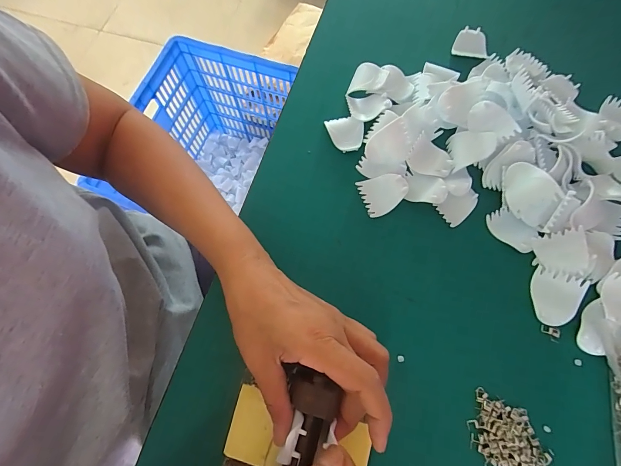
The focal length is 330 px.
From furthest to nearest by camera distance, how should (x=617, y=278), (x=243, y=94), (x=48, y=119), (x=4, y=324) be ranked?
(x=243, y=94)
(x=617, y=278)
(x=48, y=119)
(x=4, y=324)

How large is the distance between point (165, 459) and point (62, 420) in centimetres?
8.5

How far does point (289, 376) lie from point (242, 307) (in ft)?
0.197

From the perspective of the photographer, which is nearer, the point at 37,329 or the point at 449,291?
the point at 37,329

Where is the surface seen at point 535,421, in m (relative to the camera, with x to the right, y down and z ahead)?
(0.180, 0.151, 0.266)

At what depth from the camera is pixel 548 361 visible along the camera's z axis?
0.922 feet

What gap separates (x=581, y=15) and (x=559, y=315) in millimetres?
809

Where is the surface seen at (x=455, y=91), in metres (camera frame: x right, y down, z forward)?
(0.143, -0.140, 0.327)

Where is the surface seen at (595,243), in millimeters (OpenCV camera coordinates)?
(264, 9, 307)

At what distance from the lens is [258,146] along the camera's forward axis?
1094 mm

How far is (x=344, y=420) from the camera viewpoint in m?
0.241

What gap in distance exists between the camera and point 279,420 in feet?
0.771

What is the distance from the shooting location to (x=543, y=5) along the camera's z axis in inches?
28.48

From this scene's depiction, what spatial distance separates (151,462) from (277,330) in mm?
156

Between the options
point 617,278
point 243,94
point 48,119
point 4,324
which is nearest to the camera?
point 4,324

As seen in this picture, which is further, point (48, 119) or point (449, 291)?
point (449, 291)

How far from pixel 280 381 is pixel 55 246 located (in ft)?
0.553

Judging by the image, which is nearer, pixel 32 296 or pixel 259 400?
pixel 32 296

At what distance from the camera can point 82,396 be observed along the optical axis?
0.777ft

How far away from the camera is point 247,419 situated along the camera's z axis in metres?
0.263

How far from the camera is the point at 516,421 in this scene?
0.262 m

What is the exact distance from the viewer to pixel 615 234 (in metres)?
0.311

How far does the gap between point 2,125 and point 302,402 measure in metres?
0.272
